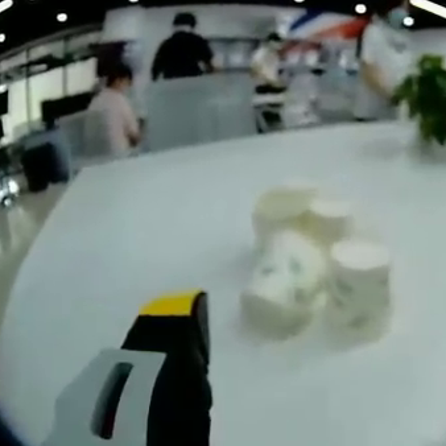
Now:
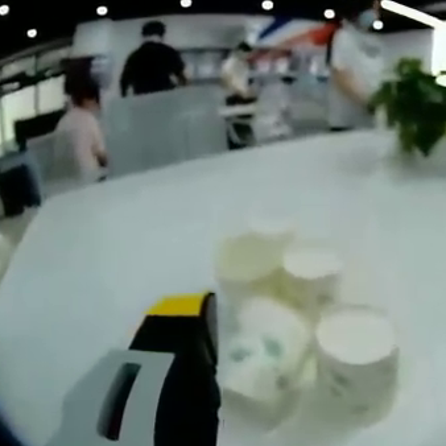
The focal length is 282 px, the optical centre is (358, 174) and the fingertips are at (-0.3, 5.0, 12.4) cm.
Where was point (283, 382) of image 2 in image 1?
[300, 295]
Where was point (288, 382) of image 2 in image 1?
[304, 296]
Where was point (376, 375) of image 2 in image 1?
[375, 286]
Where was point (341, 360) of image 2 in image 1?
[347, 267]
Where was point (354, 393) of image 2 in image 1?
[356, 303]
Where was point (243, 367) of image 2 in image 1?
[269, 279]
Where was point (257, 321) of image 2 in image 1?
[284, 245]
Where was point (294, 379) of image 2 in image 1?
[309, 298]
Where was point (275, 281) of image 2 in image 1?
[301, 219]
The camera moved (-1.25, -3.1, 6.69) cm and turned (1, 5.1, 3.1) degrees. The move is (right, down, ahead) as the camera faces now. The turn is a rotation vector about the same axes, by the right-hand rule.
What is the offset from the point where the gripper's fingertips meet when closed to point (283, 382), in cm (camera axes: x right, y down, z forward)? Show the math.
Same point in image 1: (300, 295)
Lens distortion: too large to triangulate
Depth ≈ 15.2 cm
Right of the camera ≈ -5.2 cm
Down from the camera ≈ 14.5 cm
Offset = (right, down, depth) − fingertips = (-5.2, 14.5, 15.2) − (-0.3, 5.0, 12.4) = (-4.9, 9.5, 2.8) cm
Between the fingers? no
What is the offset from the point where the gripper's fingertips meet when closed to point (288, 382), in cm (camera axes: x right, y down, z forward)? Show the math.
Same point in image 1: (304, 296)
Lens distortion: too large to triangulate
Depth ≈ 15.7 cm
Right of the camera ≈ -5.0 cm
Down from the camera ≈ 14.9 cm
Offset = (right, down, depth) − fingertips = (-5.0, 14.9, 15.7) − (-0.3, 5.0, 12.4) = (-4.7, 9.9, 3.3) cm
Between the fingers? no
